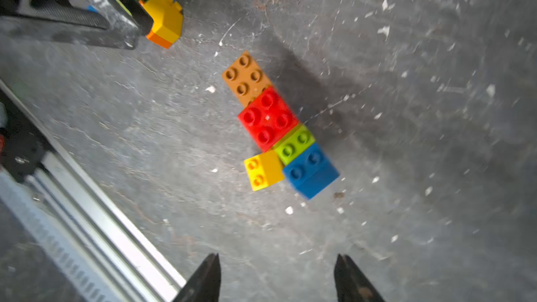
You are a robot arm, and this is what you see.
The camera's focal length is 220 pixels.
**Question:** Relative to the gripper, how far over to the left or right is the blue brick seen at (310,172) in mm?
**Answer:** Right: 20 millimetres

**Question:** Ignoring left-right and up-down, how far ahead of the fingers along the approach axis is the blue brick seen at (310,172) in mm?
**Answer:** 72 millimetres

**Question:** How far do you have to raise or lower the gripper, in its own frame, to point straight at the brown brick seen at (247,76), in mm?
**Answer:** Up: 46 millimetres

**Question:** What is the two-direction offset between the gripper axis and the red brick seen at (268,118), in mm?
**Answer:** Left: 10 millimetres / up: 30 millimetres

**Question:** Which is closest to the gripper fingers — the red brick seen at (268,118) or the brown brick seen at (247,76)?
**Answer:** The red brick

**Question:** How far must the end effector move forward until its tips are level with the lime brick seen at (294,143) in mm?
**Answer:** 81 millimetres

